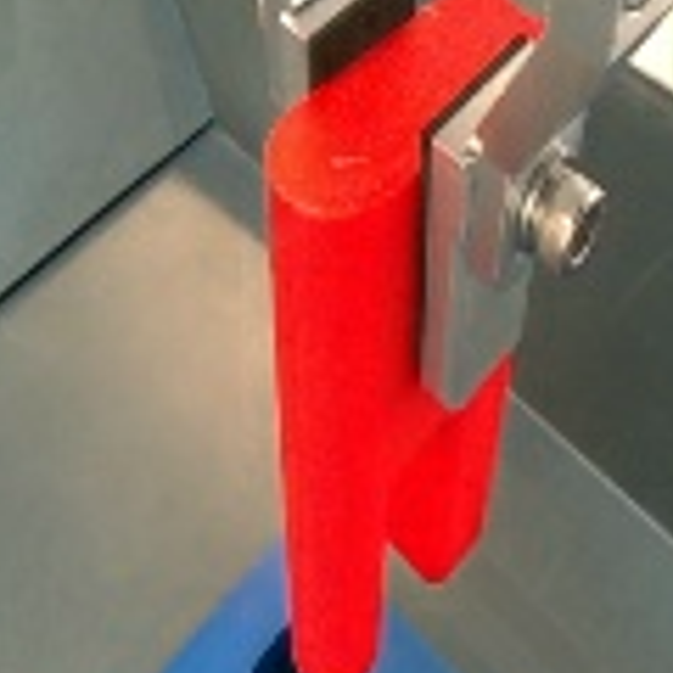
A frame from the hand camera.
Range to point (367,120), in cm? 12.7 cm
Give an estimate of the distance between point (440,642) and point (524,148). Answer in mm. 333 mm
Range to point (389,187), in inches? 4.7 in
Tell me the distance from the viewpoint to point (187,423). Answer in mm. 482 mm
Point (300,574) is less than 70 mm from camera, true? no
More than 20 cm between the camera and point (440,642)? yes
